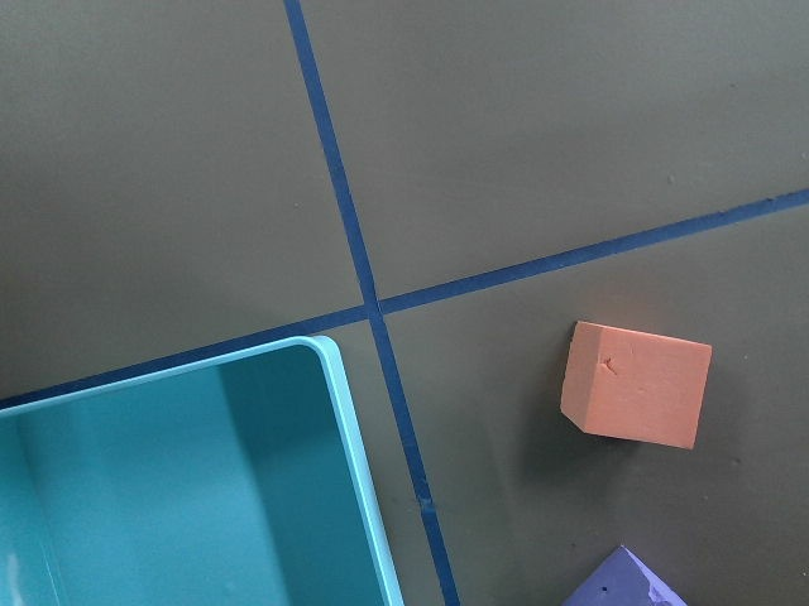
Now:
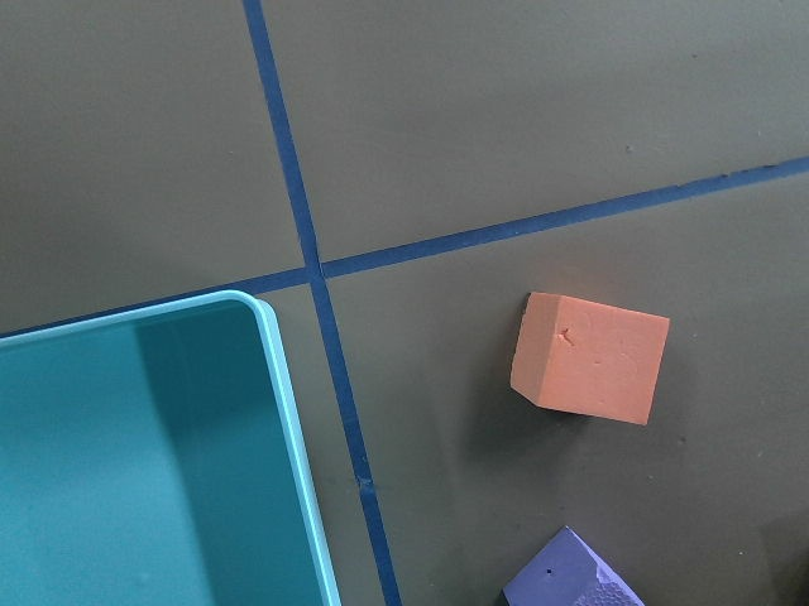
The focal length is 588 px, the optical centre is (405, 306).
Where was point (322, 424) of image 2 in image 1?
[384, 449]
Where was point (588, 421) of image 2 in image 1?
[638, 443]
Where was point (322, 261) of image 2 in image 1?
[380, 299]
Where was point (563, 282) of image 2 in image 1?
[609, 310]
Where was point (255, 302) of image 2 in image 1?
[319, 345]
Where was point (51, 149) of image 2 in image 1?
[142, 211]
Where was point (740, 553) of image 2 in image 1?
[802, 574]
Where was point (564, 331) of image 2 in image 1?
[607, 360]
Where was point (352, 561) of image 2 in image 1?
[415, 576]
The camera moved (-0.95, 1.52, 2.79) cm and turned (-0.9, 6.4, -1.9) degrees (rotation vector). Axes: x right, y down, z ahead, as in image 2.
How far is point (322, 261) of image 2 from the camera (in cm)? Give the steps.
In image 1: (380, 299)
Lens distortion: small
Without the rotation = (380, 299) rotated by (0.9, -6.4, 1.9) degrees = (314, 288)
Shift in y = 288 - 261 = 27 px
Pixels from centre = 288 - 306 = -18 px
Depth = (focal length * move down - pixels from centre * move ahead) / shift = (588 * 1.52 - (-18) * 2.79) / 27 = (893.76 - (-50.22)) / 27 = 943.98 / 27 = 35.0 cm
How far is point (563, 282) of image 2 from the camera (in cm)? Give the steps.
In image 1: (609, 310)
Lens distortion: small
Without the rotation = (609, 310) rotated by (0.9, -6.4, 1.9) degrees = (538, 306)
Shift in x = 538 - 563 = -25 px
Pixels from centre = 538 - 405 = 133 px
Depth = (focal length * move right - pixels from centre * move ahead) / shift = (588 * (-0.95) - 133 * 2.79) / (-25) = (-558.6 - 371.07) / (-25) = -929.67 / (-25) = 37.2 cm
